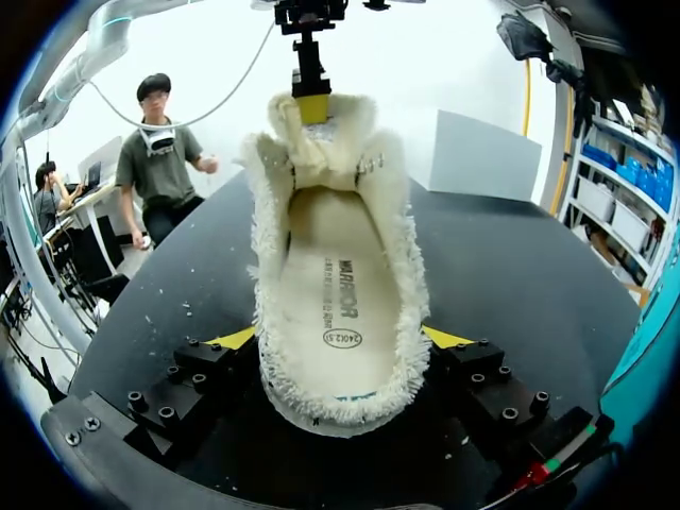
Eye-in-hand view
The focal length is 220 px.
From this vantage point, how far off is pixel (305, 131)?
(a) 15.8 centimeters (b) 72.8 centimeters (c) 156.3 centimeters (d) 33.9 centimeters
(a) 15.8 centimeters
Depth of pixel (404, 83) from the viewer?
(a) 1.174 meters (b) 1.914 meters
(a) 1.174 meters
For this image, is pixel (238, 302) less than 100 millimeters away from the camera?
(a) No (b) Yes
(a) No
